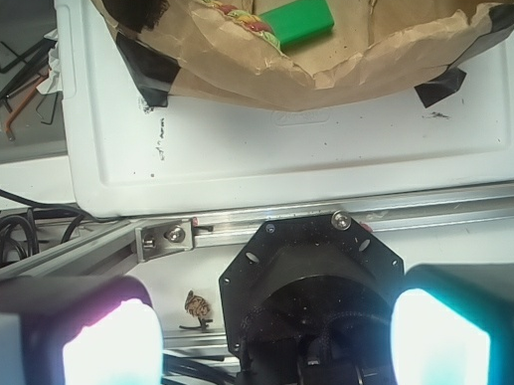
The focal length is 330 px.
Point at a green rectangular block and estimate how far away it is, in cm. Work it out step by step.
Location: (302, 19)
Endpoints: (273, 30), (329, 9)
Span in the image = √((329 − 273)² + (30 − 9)²) = 60 px
True span ≈ 4.9 cm
Distance from the camera = focal length × true span / span in the image = 330 × 4.9 / 60 = 27.0 cm
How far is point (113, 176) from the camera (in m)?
0.289
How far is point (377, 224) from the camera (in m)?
0.282
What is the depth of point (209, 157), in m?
0.287
